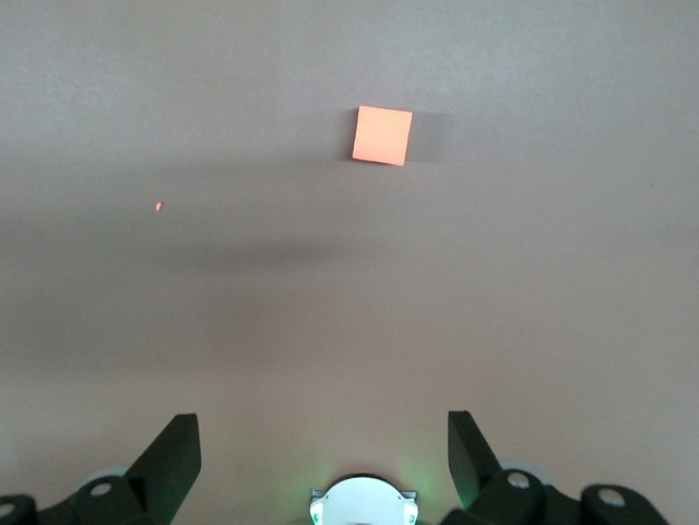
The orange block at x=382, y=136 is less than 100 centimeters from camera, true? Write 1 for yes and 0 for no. 1
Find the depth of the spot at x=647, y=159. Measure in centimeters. Its depth is about 52.8 centimeters.
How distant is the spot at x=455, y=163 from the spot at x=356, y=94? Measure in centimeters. Close to 15.2 centimeters.
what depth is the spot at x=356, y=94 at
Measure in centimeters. It's roughly 51.9 centimeters from the lens.
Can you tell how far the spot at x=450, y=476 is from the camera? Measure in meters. Its depth is about 0.721 meters.
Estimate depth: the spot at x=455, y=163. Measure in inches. Approximately 21.3 inches.
